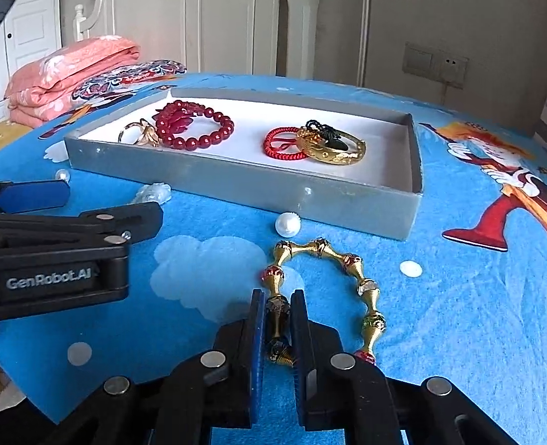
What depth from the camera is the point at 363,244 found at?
0.168 metres

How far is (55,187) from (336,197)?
0.186 meters

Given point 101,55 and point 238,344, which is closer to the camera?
point 238,344

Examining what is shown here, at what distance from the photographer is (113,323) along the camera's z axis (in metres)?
0.122

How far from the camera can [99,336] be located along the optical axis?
0.115m

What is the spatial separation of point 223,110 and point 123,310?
0.268 meters

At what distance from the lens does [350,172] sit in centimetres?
23.1

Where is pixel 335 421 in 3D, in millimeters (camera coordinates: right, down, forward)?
(15, 47, 62)

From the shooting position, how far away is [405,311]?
0.130 meters

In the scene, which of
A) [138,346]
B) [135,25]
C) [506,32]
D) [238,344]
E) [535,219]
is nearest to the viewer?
[238,344]

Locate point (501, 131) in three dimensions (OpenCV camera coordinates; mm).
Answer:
(384, -155, 403)

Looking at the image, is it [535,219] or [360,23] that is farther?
[360,23]

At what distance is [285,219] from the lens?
0.169m

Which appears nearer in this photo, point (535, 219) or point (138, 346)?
point (138, 346)

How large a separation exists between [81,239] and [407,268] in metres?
0.150

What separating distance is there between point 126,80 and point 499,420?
93.0 cm

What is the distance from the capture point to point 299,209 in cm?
18.2

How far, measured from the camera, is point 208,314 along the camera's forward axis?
0.425 feet

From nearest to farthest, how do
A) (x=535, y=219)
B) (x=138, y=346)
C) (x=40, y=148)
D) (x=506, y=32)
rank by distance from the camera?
(x=138, y=346)
(x=535, y=219)
(x=40, y=148)
(x=506, y=32)

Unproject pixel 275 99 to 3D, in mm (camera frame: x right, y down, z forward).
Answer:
(2, -134, 319)

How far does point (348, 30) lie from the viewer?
73.7 centimetres

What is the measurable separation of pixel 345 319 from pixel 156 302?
8.6 centimetres

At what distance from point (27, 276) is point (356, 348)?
12.2 cm
